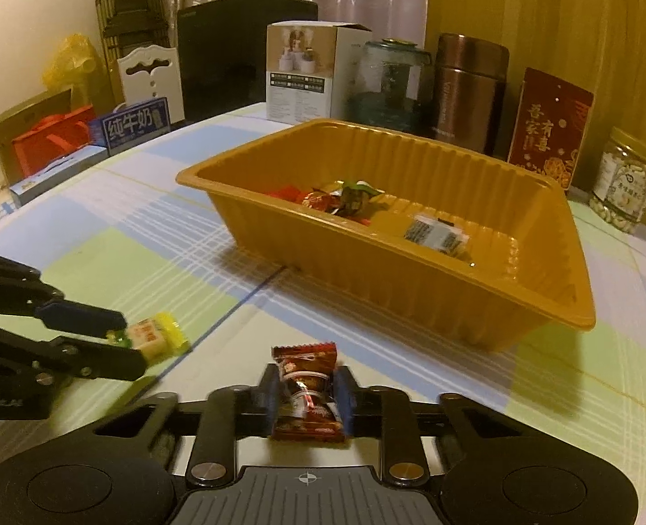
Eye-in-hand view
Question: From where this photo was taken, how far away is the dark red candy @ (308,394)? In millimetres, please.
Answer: 128

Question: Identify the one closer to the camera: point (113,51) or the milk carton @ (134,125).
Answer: milk carton @ (134,125)

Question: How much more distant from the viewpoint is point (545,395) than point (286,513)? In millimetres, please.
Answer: 115

